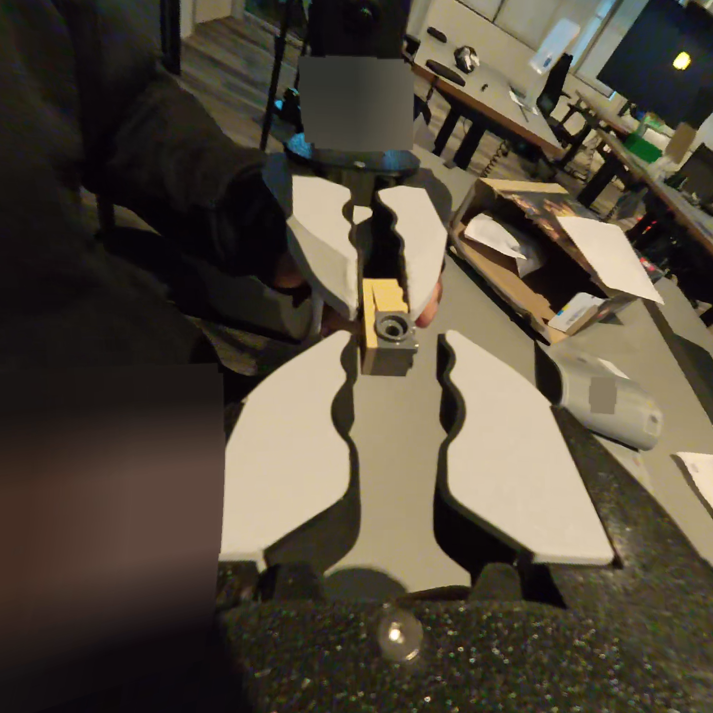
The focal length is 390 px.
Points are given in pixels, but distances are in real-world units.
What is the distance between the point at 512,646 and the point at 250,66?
3.747 meters

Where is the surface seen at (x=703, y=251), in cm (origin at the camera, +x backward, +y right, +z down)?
(-216.0, 210.5, -63.7)

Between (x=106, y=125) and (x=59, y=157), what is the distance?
0.408 feet

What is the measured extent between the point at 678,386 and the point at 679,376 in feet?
0.107

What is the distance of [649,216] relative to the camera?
2948 mm

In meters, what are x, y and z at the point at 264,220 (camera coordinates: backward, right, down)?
(-0.308, -0.067, -0.103)

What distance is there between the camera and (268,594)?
0.067 meters

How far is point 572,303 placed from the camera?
47.5 centimetres

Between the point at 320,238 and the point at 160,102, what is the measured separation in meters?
0.284

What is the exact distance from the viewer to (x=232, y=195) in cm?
32.5

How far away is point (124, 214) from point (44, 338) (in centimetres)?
133.5

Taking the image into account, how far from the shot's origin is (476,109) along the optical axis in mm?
1659

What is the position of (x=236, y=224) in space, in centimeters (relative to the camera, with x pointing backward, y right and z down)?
(-32.6, -9.3, -10.5)

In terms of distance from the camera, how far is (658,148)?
3.301 metres

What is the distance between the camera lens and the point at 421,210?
0.608 ft

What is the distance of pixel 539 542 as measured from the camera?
6.1 cm

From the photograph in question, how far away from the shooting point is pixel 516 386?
0.096 metres
